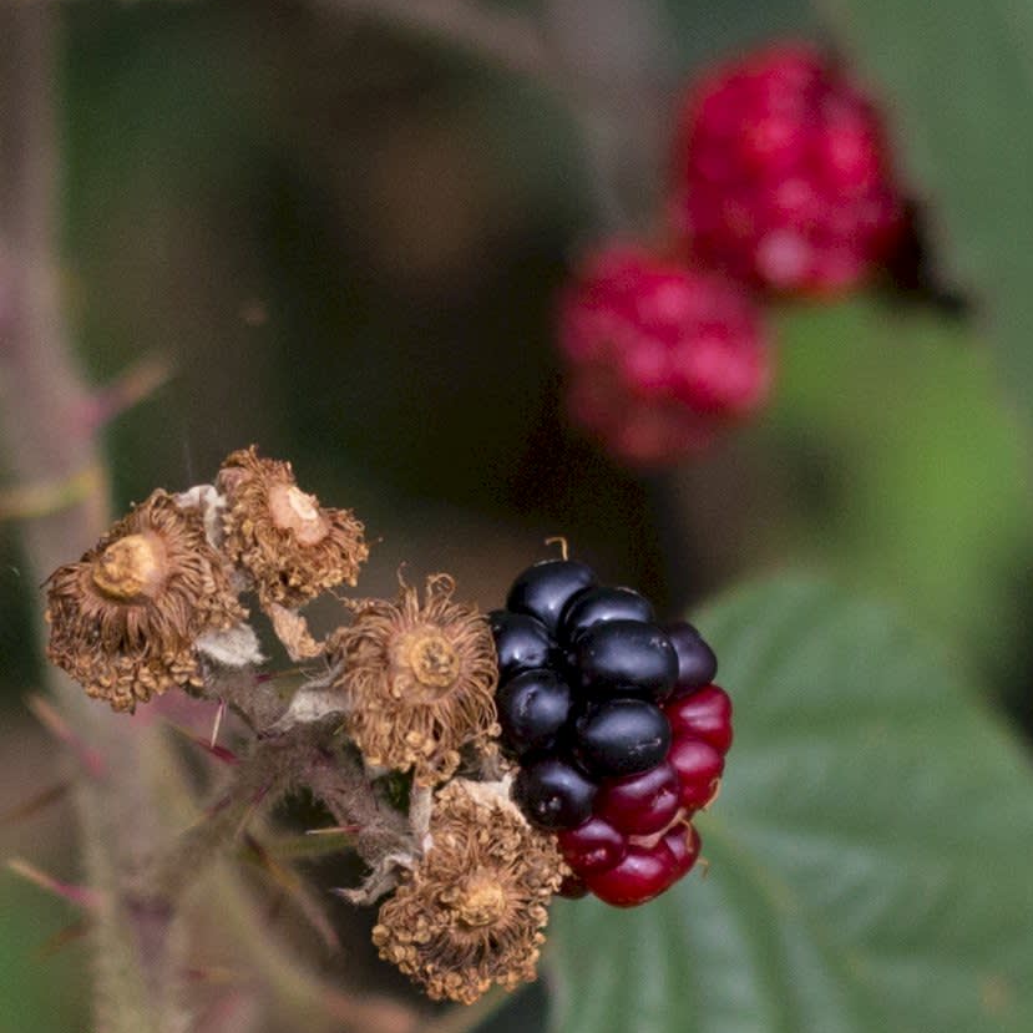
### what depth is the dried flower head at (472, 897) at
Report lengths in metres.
0.123 m

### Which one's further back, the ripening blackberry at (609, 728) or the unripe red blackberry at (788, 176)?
The unripe red blackberry

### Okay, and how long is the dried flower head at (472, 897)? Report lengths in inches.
0.4 in

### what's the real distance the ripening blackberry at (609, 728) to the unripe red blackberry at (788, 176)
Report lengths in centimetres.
7.9 cm

